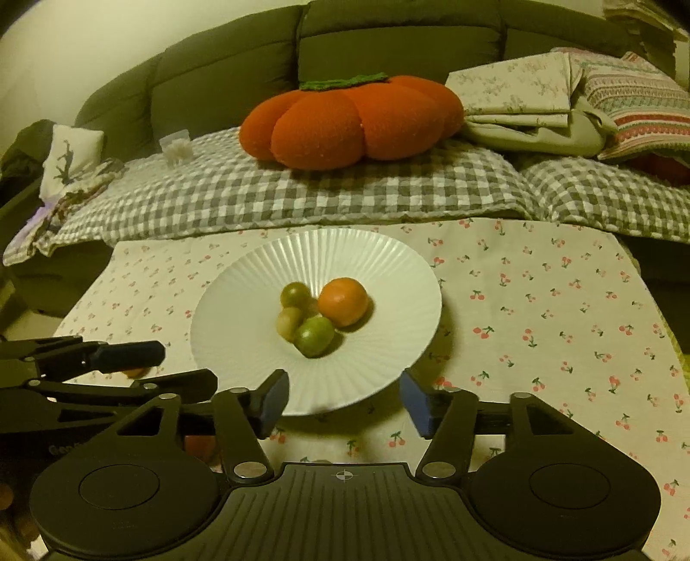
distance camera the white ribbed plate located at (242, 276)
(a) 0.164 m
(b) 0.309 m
(b) 0.309 m

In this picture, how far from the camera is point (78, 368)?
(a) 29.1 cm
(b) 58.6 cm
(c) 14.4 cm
(c) 14.4 cm

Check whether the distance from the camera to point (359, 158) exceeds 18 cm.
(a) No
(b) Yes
(b) Yes

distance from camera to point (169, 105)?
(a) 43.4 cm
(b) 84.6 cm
(b) 84.6 cm

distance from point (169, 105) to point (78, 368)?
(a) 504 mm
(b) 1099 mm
(b) 1099 mm

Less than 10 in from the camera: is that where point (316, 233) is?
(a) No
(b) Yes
(a) No

